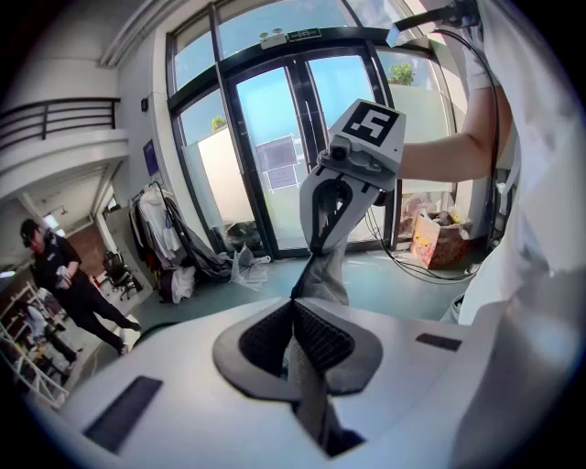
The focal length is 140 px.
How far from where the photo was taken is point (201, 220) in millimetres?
1888

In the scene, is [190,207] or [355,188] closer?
[355,188]

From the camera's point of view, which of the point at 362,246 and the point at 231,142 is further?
the point at 362,246

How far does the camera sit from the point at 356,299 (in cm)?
117.7

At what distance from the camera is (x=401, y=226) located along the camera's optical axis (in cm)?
153.2

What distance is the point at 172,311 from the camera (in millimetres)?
1334

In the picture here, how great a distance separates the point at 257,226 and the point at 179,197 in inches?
45.37

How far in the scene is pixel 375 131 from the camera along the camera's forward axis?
0.381ft

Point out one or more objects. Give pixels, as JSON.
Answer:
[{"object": "grey dust bag", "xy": [325, 278]}]

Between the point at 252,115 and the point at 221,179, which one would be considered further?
the point at 221,179

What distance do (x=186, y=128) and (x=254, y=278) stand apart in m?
2.322

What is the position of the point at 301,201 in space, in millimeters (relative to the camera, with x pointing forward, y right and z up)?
(167, 11, 39)

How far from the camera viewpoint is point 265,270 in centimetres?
184.0

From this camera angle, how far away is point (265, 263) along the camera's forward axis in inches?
78.39

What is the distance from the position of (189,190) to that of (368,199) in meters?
2.258

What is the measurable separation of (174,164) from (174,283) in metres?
1.601

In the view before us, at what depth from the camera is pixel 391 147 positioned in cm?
11.0

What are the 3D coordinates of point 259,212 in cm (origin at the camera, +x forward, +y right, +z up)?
(175.0, -42.4, 26.2)
